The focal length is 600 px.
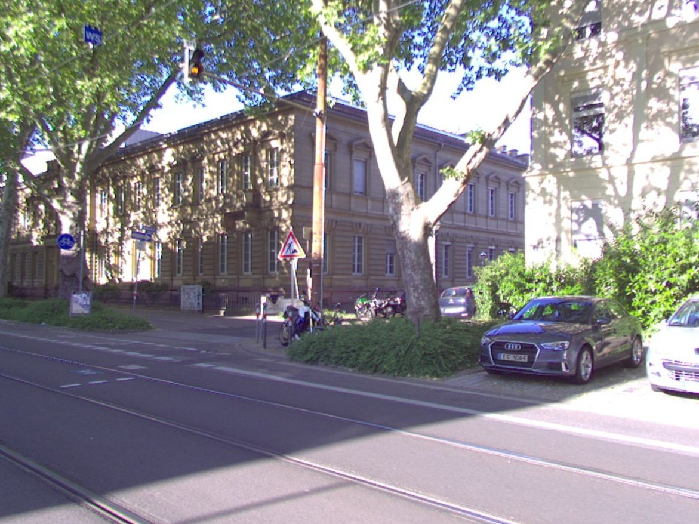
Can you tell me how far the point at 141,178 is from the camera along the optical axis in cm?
4039

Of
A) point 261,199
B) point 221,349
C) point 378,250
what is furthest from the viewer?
point 378,250

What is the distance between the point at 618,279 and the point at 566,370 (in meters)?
8.18

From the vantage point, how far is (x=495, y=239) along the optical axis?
1680 inches

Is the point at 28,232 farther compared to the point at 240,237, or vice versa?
the point at 28,232

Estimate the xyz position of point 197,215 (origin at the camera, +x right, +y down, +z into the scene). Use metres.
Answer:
(-9.22, -2.75, 36.04)

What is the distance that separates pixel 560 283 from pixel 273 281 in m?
16.5

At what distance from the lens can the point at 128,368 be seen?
10866mm

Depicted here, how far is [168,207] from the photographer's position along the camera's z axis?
38.4 meters

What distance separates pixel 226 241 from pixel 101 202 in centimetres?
1627

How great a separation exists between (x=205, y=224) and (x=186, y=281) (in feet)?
13.3

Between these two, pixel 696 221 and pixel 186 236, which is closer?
pixel 696 221

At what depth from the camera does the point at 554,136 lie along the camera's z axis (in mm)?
21713

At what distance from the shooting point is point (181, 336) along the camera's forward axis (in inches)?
756

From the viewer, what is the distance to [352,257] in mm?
32493

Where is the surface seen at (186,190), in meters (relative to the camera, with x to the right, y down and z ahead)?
(-10.16, -4.31, 36.94)

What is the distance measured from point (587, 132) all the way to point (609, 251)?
30.7ft

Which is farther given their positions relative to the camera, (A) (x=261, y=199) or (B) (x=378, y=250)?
(B) (x=378, y=250)

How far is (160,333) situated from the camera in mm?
20225

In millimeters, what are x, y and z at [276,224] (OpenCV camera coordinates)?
(-3769, -1859, 30448)

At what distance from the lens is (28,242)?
175 ft

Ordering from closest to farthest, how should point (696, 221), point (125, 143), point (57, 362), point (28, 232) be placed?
1. point (57, 362)
2. point (696, 221)
3. point (125, 143)
4. point (28, 232)

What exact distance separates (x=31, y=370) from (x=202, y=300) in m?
18.9
